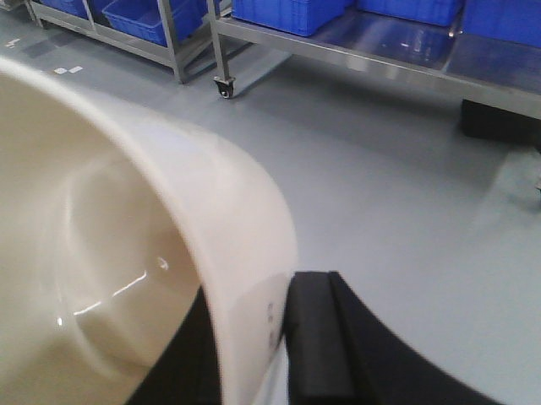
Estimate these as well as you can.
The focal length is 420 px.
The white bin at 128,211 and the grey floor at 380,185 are 1.37 m apart.
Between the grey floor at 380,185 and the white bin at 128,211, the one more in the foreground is the white bin.
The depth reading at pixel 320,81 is 2.02 m.
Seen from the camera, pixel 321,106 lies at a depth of 1.86 m.
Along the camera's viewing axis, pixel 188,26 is 2.05 m out.
